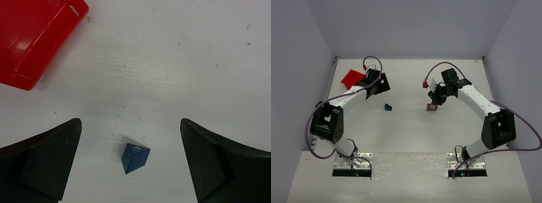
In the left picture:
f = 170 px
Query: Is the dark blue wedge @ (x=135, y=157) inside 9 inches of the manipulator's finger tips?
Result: Yes
